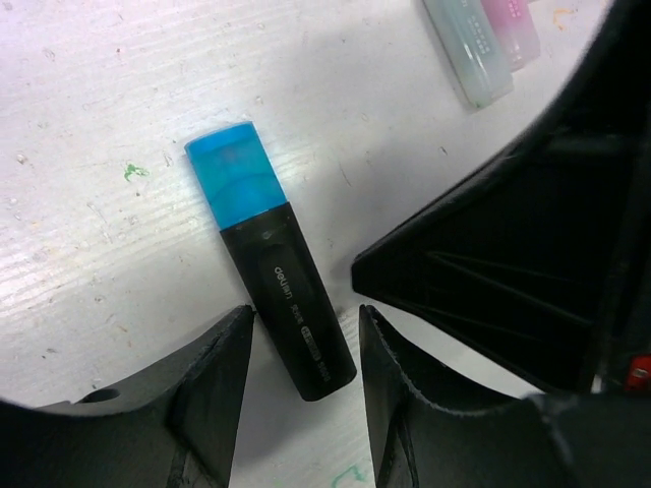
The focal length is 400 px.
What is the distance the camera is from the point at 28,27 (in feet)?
0.429

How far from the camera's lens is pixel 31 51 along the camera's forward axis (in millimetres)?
131

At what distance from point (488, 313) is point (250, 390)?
92mm

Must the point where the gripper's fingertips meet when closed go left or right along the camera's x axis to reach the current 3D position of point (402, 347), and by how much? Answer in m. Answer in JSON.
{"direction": "right", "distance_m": 0.026}

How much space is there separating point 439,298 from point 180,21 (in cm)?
13.7

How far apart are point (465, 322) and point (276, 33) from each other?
0.432 ft

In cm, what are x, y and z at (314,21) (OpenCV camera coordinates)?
(-0.7, -9.4, 16.4)

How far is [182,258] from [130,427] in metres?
0.096

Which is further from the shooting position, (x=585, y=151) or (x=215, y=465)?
(x=215, y=465)

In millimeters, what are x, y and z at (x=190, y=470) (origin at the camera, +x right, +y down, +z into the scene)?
(-29, 45, 80)

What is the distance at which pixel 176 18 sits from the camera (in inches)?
5.75

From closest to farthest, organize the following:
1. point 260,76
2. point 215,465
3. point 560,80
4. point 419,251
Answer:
point 215,465 < point 419,251 < point 260,76 < point 560,80

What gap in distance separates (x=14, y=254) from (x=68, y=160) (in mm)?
35

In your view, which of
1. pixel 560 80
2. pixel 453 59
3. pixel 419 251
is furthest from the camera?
pixel 560 80

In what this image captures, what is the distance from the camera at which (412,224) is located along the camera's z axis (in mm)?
120

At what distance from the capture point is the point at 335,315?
0.154m

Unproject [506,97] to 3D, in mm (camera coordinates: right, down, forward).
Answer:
(87, -75, 196)

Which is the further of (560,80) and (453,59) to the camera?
(560,80)

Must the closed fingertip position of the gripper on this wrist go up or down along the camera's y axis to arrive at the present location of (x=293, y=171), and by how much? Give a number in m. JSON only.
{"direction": "up", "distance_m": 0.055}

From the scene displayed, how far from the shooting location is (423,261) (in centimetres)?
12.3

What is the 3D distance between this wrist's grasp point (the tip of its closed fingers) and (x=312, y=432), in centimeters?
5.2

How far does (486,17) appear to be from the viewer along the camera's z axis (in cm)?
17.8

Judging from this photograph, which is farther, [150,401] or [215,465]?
[215,465]

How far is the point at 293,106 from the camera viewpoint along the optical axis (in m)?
0.160

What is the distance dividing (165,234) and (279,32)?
0.092 metres

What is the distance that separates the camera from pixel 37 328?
0.425 feet

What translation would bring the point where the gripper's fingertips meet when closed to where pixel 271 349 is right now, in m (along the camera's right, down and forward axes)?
(-0.016, 0.015, 0.007)
